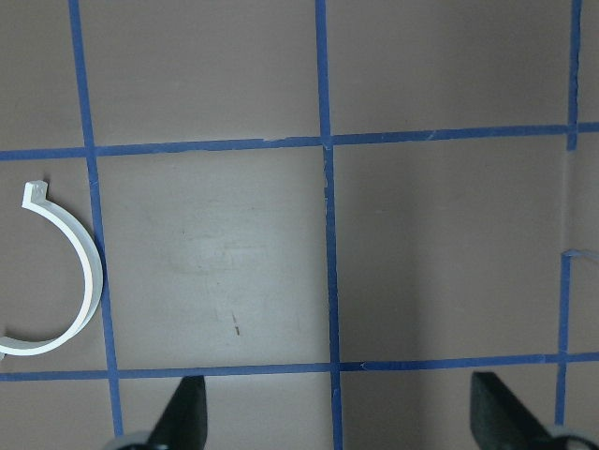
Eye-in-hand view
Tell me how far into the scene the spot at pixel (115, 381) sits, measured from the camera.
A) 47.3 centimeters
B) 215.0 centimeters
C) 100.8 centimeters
A) 47.3 centimeters
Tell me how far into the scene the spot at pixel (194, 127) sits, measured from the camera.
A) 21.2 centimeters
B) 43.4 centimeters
B) 43.4 centimeters
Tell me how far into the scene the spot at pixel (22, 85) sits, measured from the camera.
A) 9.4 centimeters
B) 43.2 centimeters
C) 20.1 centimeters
B) 43.2 centimeters
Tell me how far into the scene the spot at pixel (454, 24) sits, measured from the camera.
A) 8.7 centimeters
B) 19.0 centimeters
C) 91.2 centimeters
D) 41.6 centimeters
D) 41.6 centimeters
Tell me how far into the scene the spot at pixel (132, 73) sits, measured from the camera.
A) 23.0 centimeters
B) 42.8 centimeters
B) 42.8 centimeters
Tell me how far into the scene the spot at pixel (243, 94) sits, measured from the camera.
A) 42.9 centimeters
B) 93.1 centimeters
A) 42.9 centimeters
